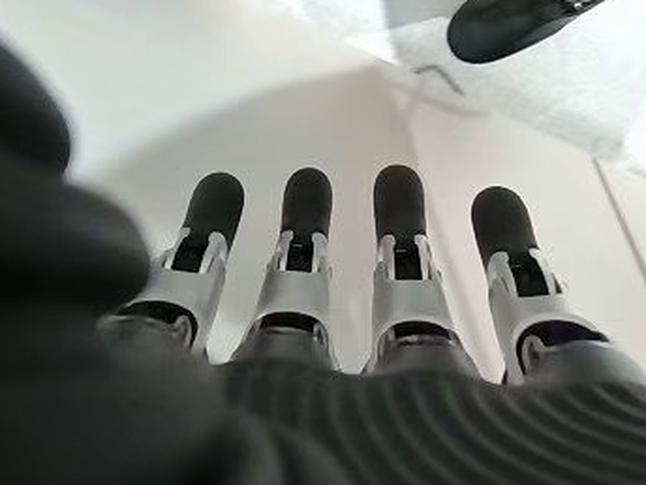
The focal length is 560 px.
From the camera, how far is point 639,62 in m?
0.485

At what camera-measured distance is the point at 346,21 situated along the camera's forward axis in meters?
0.554

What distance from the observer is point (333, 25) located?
1.833ft

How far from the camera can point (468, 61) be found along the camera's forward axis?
51.6 cm

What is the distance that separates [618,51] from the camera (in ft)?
1.593

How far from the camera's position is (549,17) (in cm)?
46.2

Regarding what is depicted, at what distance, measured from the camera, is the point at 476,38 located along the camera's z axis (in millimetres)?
498

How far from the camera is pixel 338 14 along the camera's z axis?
0.553 metres

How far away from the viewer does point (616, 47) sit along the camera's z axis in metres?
0.485
